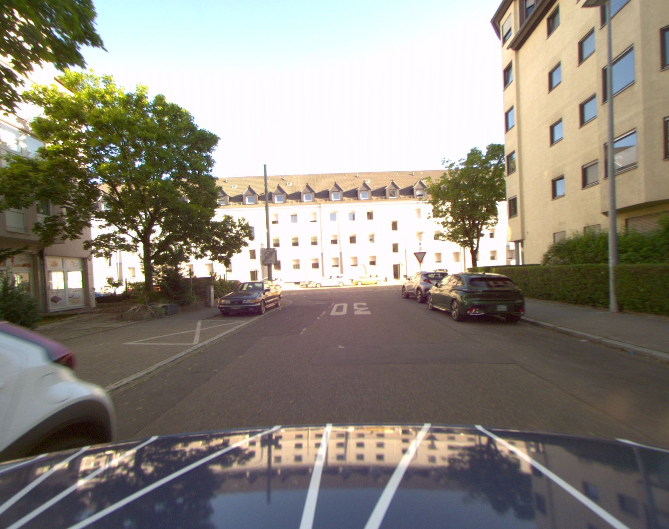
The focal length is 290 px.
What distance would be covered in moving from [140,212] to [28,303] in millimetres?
8014

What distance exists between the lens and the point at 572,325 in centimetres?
778

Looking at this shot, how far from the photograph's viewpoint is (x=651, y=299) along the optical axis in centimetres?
718

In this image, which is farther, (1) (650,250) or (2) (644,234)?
(2) (644,234)

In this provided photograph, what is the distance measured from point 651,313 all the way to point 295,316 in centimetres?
1045

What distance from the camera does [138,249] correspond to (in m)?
17.3

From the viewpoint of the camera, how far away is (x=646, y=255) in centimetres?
836

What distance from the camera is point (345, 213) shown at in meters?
39.2

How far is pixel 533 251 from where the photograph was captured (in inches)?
666

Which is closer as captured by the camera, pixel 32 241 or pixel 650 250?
pixel 650 250

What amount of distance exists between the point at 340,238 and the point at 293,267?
24.2ft

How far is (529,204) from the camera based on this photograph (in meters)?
17.1

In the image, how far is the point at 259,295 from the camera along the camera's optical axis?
12164mm

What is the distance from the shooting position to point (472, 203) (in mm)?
20545

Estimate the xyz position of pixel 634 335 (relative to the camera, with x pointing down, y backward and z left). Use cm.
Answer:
(156, -636, -647)

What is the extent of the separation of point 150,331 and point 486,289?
33.7ft

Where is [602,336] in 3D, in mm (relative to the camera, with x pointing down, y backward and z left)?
(1620, -6532, -5958)

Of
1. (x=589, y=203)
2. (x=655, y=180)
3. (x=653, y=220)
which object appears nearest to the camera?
(x=655, y=180)

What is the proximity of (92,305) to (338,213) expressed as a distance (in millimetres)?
28129

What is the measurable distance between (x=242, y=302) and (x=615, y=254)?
1189 cm

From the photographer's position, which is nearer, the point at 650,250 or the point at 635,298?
the point at 635,298

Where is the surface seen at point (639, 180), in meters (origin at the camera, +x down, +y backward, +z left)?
(-2.65, -9.69, -9.78)

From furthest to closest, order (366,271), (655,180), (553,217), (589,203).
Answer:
(366,271)
(553,217)
(589,203)
(655,180)
